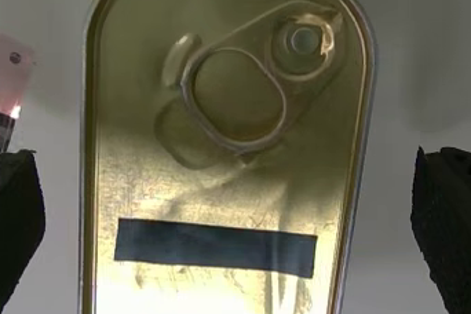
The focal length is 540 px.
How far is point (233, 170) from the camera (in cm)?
11.1
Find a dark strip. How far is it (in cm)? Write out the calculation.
Location: (214, 247)
Opposite edges: (116, 238), (314, 256)
Size in pixels = √((314 − 116)² + (256 − 238)²) = 199 px
Physical size ≈ 4.2 cm
Depth = focal length × physical size ÷ size in pixels = 540 × 4.2 ÷ 199 = 11.4 cm
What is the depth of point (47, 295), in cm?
17.6
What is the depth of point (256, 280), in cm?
11.6
